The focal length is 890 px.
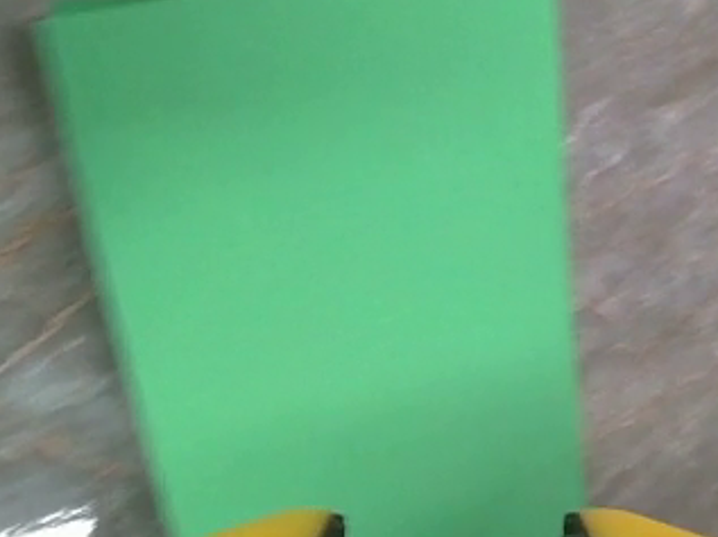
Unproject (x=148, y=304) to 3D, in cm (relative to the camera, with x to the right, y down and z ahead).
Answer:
(-3.4, 0.6, 15.0)

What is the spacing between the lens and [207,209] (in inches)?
5.89

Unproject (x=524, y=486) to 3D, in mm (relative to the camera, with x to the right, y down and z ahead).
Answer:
(38, 49, 203)

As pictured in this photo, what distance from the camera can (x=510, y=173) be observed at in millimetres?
176

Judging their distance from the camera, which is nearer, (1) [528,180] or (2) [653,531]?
(2) [653,531]

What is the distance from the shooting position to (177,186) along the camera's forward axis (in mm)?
147

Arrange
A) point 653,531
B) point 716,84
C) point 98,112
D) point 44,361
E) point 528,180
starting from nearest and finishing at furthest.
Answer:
point 653,531 → point 98,112 → point 44,361 → point 528,180 → point 716,84

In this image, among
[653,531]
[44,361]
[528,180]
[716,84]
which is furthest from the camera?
[716,84]

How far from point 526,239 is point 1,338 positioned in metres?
0.100

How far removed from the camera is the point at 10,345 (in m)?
0.156

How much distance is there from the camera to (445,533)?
193 mm

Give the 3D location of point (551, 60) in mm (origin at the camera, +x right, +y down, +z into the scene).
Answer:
(39, -42, 174)

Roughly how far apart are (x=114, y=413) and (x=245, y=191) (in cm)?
4.8

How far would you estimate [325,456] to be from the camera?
0.172m

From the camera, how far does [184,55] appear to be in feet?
0.462

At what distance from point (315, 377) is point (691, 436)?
0.424 feet

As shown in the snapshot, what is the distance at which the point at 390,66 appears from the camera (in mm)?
155

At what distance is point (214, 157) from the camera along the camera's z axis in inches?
5.81

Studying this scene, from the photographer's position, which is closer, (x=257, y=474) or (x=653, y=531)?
(x=653, y=531)

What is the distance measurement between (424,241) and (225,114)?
0.151ft

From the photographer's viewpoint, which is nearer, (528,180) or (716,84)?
(528,180)

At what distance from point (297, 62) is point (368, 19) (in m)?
0.015

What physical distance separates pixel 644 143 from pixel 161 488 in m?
0.136
